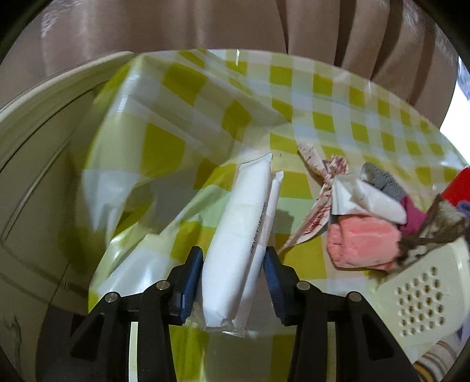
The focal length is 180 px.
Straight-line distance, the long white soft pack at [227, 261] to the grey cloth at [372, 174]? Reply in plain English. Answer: In the real scene, the long white soft pack at [227, 261] and the grey cloth at [372, 174] are separated by 25.5 cm, point to point.
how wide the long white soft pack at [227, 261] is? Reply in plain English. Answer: Width-wise, the long white soft pack at [227, 261] comes in at 2.6 cm.
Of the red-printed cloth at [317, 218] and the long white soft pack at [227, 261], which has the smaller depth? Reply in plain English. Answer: Of the red-printed cloth at [317, 218] and the long white soft pack at [227, 261], the shallower in depth is the long white soft pack.
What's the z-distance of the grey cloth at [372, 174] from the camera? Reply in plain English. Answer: The grey cloth at [372, 174] lies at roughly 21.0 cm from the camera.
